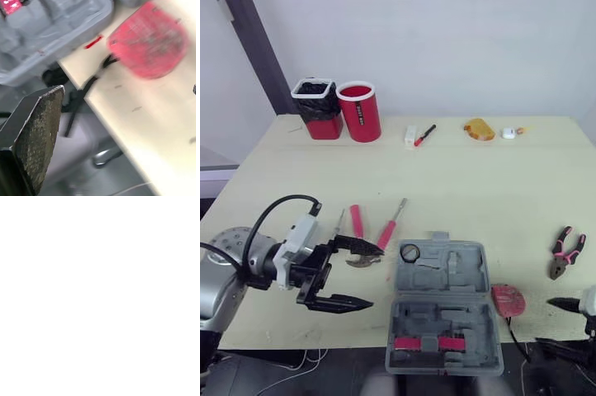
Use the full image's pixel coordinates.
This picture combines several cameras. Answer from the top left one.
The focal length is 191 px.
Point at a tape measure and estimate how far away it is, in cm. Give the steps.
Location: (149, 43)
Endpoints: (127, 67), (173, 18)
Apparent span = √((173 − 127)² + (67 − 18)²) = 67 px
Actual span ≈ 5.8 cm
Depth = focal length × actual span ÷ apparent span = 191 × 5.8 ÷ 67 = 16.5 cm
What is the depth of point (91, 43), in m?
0.176
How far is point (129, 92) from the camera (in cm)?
16.2
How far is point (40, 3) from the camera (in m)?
0.184
